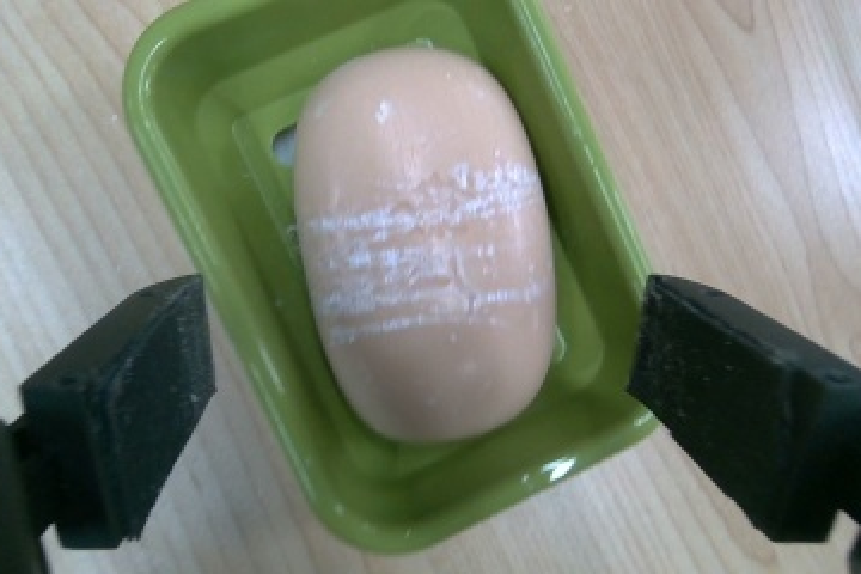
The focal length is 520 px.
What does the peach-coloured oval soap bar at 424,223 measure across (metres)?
0.054 m
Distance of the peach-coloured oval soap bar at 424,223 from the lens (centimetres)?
10.8 cm
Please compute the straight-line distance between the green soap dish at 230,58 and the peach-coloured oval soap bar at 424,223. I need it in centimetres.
6.3 cm
